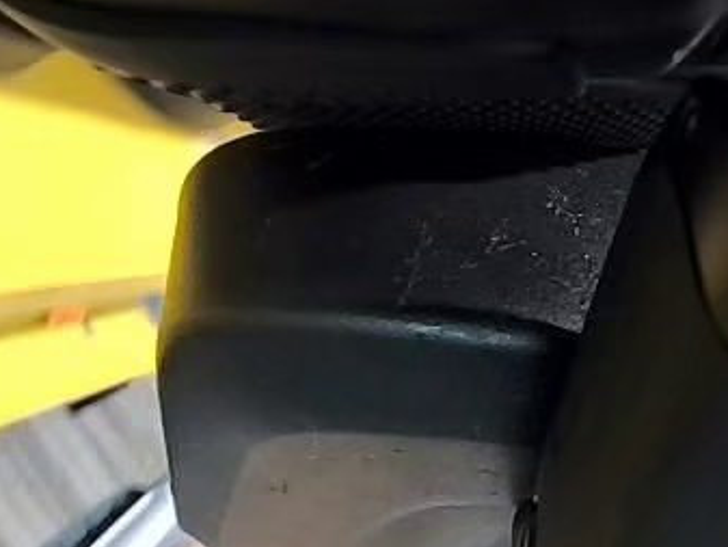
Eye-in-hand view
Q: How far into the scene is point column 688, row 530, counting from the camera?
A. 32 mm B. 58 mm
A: B
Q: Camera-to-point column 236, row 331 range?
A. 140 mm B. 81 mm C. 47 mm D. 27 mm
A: B
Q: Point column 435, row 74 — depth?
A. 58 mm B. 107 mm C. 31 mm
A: A
